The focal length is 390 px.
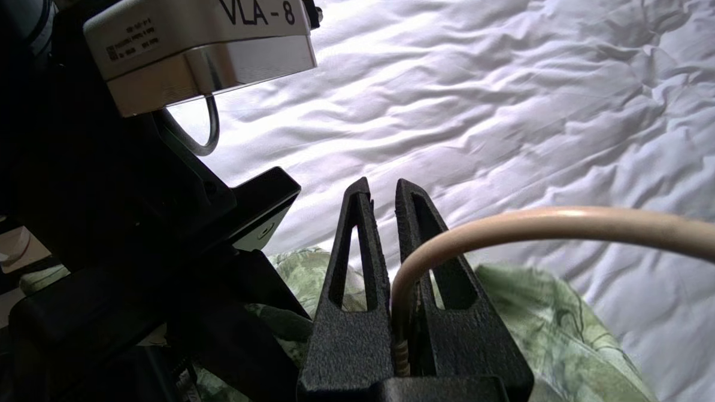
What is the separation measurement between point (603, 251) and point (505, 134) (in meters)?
0.185

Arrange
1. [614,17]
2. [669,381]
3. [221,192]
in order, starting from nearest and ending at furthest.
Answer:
1. [221,192]
2. [669,381]
3. [614,17]

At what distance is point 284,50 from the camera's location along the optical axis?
129 millimetres

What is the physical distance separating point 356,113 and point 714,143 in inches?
17.99

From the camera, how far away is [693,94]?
0.507 metres

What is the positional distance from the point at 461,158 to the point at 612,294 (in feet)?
0.780

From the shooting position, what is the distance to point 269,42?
0.123 metres

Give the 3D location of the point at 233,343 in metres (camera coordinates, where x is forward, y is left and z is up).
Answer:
(0.144, 0.047, -0.054)

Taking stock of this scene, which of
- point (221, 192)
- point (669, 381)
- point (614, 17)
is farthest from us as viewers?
point (614, 17)

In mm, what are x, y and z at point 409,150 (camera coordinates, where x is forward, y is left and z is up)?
(507, -69, 66)

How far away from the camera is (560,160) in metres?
0.492

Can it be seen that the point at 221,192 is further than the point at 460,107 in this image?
No

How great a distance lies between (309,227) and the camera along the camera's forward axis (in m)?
0.484

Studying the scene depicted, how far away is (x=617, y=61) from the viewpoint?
523 mm

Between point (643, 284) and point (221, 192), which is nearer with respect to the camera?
point (221, 192)

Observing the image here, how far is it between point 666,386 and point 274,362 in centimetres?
47.3

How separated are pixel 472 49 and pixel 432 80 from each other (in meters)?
0.075

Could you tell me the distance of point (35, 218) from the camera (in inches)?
6.00

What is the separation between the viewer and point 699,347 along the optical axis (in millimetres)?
418

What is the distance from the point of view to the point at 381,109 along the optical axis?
1.723ft

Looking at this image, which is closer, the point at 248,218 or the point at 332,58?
the point at 248,218

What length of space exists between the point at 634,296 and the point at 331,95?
0.449 metres

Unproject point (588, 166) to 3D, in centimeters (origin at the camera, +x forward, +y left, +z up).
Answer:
(48.8, -29.4, 4.4)
